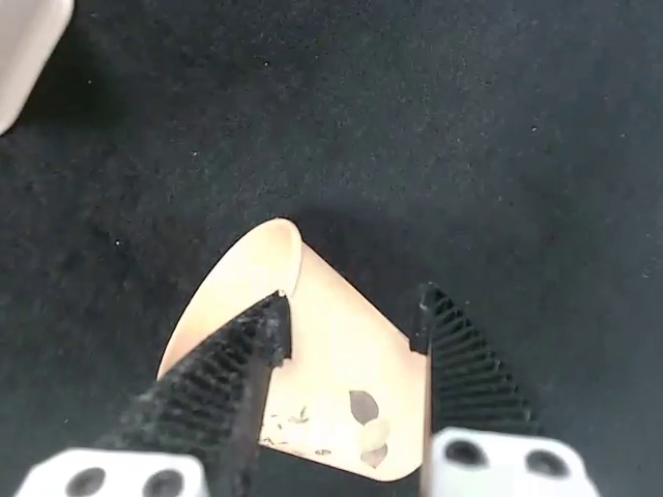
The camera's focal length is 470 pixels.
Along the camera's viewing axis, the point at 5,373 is 7.2 inches out.
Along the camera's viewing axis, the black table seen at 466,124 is 7.8 inches out.
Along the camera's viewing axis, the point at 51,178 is 6.8 inches out.
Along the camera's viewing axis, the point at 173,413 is 3.6 inches out.
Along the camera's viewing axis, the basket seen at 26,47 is 6.0 inches out.
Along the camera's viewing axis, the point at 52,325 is 7.2 inches out.
